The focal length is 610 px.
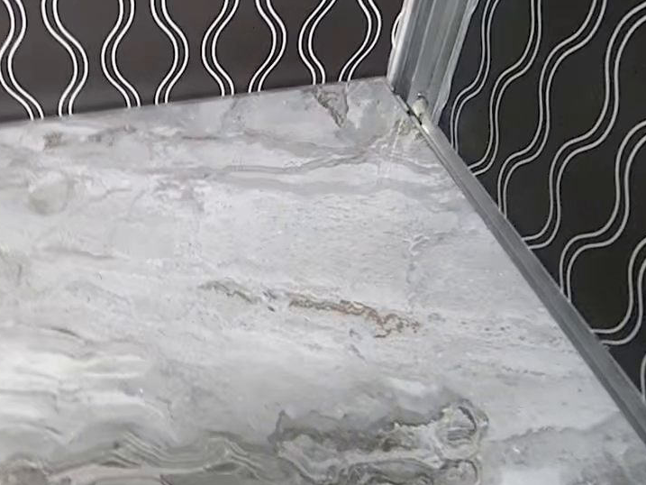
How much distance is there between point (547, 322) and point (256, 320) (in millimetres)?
160

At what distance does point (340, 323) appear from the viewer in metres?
0.348

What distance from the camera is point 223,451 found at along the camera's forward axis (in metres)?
0.282

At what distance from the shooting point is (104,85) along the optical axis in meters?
0.478

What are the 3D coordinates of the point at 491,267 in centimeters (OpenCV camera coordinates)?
(9.3, 1.6, 39.3)

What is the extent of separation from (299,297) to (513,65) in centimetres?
23.8

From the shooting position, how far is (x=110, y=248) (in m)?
0.359

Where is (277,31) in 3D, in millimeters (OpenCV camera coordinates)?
(-43, -157, 504)

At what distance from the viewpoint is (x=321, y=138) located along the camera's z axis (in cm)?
46.1

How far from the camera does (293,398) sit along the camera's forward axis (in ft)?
1.012

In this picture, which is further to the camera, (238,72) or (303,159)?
(238,72)

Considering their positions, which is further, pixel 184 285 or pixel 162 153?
pixel 162 153

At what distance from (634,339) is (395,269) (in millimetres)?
145

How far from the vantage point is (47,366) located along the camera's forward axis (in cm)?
29.5

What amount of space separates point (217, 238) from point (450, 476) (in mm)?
183

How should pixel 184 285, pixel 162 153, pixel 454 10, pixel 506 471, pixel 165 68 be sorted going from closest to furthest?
1. pixel 506 471
2. pixel 184 285
3. pixel 162 153
4. pixel 165 68
5. pixel 454 10

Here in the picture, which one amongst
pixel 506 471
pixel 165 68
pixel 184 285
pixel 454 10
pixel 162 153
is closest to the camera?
pixel 506 471

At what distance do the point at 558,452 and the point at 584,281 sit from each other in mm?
154

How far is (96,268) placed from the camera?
347mm

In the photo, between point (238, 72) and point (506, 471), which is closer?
point (506, 471)

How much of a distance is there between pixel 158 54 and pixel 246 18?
7.4 cm

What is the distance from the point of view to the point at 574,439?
0.321m

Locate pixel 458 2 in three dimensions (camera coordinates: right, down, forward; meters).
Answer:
(0.094, -0.170, 0.516)
